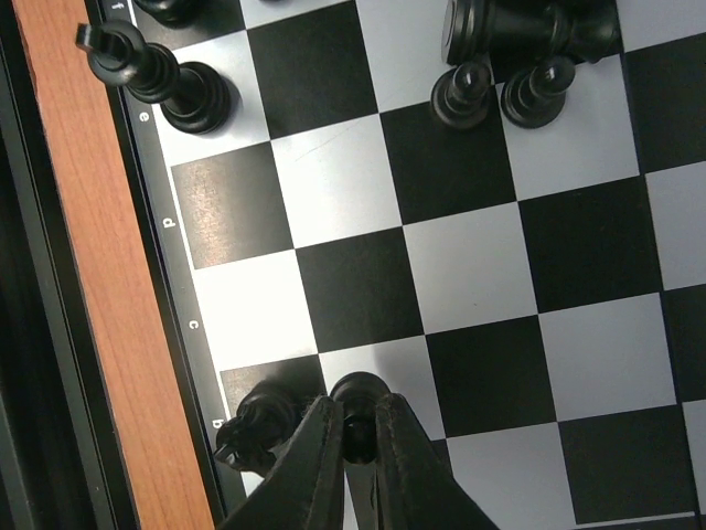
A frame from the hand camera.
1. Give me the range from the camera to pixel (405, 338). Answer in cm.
Estimated at 12.4 centimeters.
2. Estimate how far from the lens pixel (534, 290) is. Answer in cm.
I'd say 11.8 centimeters.
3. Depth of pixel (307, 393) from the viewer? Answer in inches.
Roughly 5.1 inches from the viewpoint.
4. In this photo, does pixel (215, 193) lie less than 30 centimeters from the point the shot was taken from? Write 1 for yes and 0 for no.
1
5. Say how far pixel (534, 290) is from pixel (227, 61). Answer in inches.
I get 4.2 inches.
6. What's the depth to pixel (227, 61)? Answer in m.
It's roughly 0.122 meters from the lens.
